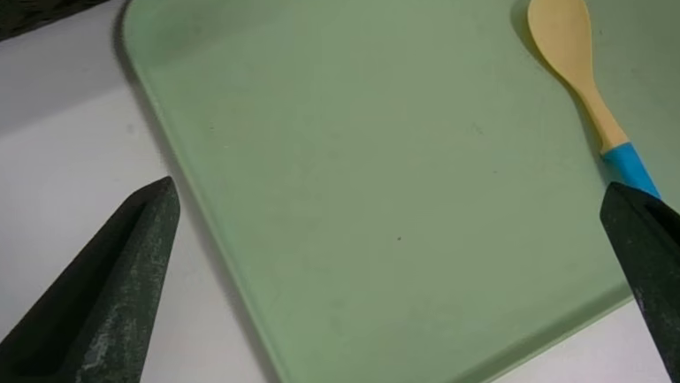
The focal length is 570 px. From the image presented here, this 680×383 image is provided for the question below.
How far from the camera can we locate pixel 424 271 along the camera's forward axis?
0.304 metres

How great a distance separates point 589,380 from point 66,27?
0.341 meters

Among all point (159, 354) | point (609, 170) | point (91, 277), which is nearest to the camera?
point (91, 277)

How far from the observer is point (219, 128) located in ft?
1.003

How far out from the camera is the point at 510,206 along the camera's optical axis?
31.9 cm

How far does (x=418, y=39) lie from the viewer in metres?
0.333

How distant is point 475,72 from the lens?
334mm

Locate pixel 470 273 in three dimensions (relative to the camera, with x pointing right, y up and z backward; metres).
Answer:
(0.071, -0.045, -0.307)

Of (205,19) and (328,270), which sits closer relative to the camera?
(328,270)

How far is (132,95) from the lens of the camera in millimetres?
306

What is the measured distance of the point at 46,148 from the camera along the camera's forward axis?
0.294 metres

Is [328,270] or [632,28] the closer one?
[328,270]

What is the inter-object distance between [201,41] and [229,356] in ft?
0.552

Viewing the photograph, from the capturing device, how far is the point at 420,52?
0.331 meters

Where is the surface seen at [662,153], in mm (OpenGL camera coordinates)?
(194, 23, -339)

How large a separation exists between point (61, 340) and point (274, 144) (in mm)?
232

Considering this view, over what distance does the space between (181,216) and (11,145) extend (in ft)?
0.303

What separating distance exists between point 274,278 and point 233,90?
10.3cm

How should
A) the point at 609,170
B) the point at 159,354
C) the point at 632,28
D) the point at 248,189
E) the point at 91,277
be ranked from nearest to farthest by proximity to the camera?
1. the point at 91,277
2. the point at 159,354
3. the point at 248,189
4. the point at 609,170
5. the point at 632,28

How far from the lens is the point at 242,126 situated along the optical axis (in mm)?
308

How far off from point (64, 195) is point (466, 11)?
0.246 metres

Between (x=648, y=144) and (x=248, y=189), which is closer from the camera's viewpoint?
(x=248, y=189)

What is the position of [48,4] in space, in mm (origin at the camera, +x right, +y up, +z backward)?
(-142, 91, -282)
